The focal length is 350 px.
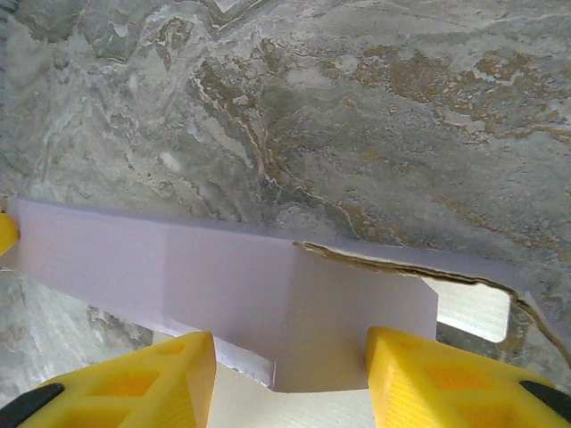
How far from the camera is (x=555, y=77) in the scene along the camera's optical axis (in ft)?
0.564

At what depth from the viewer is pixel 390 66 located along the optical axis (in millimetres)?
218

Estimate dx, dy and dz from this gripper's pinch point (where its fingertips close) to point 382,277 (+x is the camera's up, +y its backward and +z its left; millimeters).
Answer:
(16, -13, -28)

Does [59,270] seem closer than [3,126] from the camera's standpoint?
Yes

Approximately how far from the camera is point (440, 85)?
0.660ft

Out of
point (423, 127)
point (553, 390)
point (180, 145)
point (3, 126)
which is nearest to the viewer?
point (553, 390)

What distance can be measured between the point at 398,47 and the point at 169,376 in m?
0.221

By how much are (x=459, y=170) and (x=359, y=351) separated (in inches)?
5.44

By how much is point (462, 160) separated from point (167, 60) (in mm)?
287

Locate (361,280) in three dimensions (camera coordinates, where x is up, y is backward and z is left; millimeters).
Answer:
(-19, -100, -22)

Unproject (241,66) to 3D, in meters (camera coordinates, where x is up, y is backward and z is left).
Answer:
(0.122, -0.286, 0.037)

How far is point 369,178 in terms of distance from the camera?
22.3cm

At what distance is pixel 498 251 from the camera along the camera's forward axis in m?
0.183

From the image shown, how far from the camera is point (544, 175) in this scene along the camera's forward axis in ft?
0.568

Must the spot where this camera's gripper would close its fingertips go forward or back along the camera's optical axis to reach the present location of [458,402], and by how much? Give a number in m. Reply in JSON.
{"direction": "back", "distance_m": 0.035}

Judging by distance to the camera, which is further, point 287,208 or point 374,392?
point 287,208

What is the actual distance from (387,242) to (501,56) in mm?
119

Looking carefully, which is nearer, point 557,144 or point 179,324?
point 179,324

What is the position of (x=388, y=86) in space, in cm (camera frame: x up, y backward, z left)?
(8.1, -21.8, -6.4)

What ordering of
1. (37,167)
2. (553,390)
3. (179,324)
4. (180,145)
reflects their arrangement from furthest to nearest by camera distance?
1. (37,167)
2. (180,145)
3. (179,324)
4. (553,390)

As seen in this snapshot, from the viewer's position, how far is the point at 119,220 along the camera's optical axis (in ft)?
0.450

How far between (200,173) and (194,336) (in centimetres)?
23.9

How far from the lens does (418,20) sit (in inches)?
8.21

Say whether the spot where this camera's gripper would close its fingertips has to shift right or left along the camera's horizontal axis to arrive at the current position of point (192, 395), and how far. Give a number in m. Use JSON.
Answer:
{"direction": "left", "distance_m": 0.021}

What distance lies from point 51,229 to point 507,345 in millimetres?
238

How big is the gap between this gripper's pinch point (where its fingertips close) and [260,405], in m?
0.207

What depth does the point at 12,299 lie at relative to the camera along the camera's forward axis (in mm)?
530
